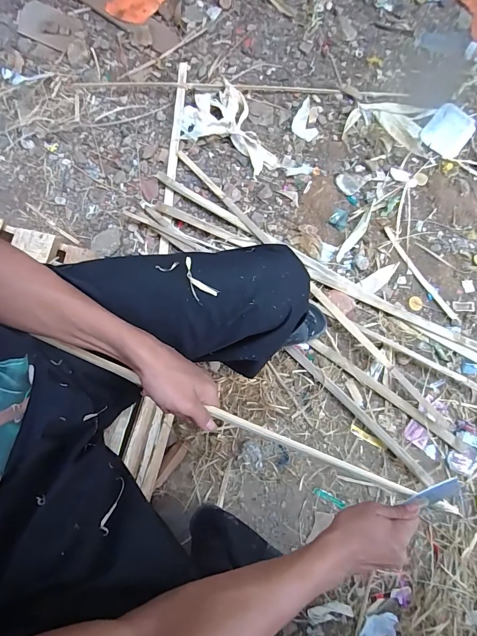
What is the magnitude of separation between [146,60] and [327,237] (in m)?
0.79

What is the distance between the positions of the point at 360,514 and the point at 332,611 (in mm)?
485

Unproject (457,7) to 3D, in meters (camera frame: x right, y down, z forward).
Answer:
(0.707, -1.000, 1.148)

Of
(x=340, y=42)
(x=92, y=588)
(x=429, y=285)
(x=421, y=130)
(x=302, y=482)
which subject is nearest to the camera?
(x=92, y=588)

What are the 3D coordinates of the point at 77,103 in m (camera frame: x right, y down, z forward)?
(-0.475, -0.632, 1.053)

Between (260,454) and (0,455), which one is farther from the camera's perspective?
(260,454)

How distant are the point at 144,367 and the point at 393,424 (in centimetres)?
68.8

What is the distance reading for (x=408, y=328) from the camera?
87.0 centimetres

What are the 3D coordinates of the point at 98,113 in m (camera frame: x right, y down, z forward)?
(-0.409, -0.597, 1.042)

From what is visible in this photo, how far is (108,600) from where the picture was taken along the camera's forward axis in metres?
0.31

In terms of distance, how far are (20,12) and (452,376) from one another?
163.6cm

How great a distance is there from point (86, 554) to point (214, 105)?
1095 mm

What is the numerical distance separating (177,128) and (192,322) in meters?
0.85

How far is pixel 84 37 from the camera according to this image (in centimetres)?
109.9

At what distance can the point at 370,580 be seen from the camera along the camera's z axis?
730 millimetres

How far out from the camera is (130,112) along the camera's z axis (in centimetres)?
104.1

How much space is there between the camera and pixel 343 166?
100.4 centimetres

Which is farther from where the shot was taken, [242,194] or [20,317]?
[242,194]

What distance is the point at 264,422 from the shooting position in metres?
0.81

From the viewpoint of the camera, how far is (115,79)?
106.2cm

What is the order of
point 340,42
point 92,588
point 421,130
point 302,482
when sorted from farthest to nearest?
1. point 340,42
2. point 421,130
3. point 302,482
4. point 92,588

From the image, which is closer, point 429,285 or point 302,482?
point 302,482

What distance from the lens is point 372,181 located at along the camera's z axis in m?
0.99
